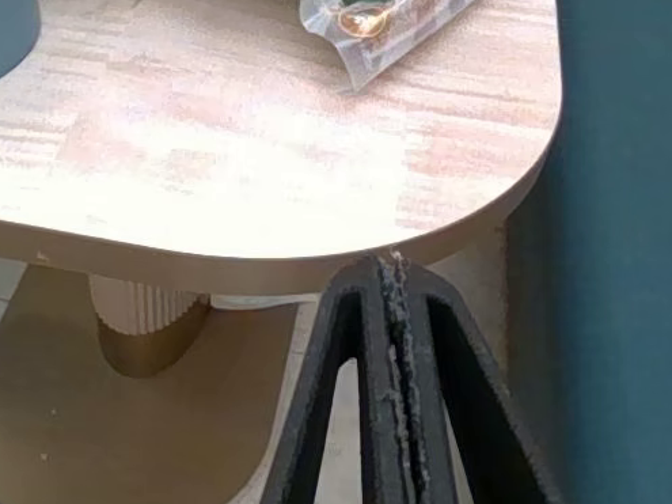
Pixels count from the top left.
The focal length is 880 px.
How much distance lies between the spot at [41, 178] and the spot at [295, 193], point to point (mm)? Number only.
95
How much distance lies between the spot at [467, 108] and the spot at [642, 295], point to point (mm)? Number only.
448
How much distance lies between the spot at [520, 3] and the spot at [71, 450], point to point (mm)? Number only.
810
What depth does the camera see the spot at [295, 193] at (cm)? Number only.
33.8
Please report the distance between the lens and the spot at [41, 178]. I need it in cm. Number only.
32.6
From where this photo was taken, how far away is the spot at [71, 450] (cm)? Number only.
104.5
